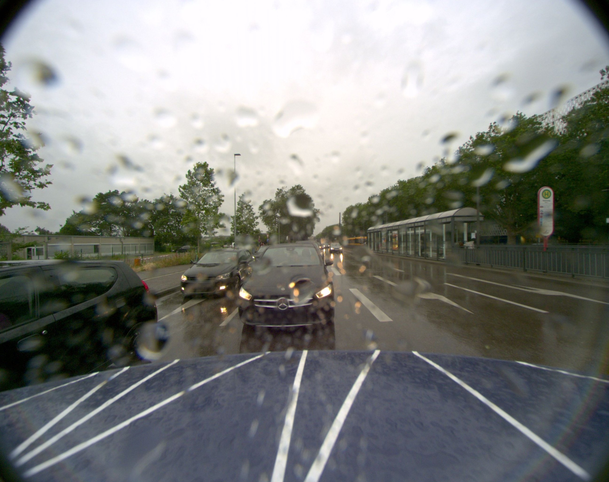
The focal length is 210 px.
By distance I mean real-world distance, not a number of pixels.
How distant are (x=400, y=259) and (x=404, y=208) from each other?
39.7m

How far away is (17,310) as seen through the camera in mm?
1990

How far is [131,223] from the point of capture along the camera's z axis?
60263 mm

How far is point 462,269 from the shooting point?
10.5 metres

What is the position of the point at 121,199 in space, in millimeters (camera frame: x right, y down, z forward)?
(-47879, -11294, 55648)

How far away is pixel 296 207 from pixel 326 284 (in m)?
57.1

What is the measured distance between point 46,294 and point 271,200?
58.6 metres

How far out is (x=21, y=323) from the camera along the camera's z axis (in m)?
1.81

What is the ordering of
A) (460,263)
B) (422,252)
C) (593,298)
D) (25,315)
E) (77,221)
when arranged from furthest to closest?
(77,221) > (422,252) > (460,263) > (593,298) > (25,315)

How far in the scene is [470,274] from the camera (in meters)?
9.56

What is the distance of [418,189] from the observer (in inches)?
1670

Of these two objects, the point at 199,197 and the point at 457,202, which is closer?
the point at 199,197

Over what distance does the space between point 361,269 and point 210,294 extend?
8479mm

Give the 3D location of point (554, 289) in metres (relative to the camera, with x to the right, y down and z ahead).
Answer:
(7.65, 1.42, 6.57)

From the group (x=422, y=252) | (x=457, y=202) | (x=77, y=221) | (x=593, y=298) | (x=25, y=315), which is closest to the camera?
(x=25, y=315)

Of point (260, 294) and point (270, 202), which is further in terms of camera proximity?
point (270, 202)

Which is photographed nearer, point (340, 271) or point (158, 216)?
point (340, 271)

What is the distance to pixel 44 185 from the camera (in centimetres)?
785

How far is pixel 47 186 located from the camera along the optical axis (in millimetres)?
7876

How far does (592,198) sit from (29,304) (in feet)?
138

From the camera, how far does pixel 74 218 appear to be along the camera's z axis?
5533cm

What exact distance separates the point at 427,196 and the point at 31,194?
1795 inches

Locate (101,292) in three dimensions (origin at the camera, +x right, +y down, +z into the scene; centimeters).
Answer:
(-245, 59, 256)
